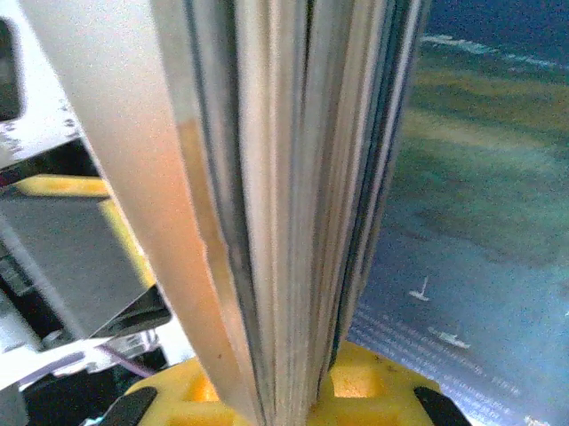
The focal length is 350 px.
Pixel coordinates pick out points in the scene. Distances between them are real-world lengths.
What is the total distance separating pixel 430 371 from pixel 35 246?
0.639 feet

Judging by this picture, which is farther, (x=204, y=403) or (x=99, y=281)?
(x=99, y=281)

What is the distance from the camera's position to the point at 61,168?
178 mm

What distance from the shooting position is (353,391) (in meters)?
0.07

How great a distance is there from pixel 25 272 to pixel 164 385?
3.45 inches

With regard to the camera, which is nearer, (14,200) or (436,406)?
(436,406)

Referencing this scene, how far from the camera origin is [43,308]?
13.2 cm

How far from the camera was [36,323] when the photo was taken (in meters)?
0.13

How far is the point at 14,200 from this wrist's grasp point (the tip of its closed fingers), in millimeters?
92

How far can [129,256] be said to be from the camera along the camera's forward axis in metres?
0.12

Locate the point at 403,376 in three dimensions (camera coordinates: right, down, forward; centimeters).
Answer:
(2.3, 3.1, 6.6)

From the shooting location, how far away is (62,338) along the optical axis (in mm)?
133

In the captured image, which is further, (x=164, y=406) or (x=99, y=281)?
(x=99, y=281)

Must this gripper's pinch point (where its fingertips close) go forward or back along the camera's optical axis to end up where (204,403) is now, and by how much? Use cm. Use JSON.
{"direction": "back", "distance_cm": 3.4}

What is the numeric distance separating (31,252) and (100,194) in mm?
27

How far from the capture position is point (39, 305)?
130mm

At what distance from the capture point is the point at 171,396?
0.06m

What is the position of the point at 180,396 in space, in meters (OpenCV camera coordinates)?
(-0.019, 0.032, 0.062)

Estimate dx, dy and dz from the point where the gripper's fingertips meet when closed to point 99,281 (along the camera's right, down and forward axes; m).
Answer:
(-0.064, -0.013, 0.026)

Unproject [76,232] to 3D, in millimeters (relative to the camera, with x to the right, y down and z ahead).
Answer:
(-67, 5, 111)

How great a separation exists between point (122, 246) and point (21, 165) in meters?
0.08

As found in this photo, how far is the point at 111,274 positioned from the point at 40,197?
0.03 m

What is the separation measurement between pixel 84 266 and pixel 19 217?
2.4cm

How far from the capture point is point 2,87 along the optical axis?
15.4cm

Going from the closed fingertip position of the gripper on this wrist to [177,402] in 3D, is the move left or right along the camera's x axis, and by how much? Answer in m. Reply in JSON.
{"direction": "left", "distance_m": 0.019}
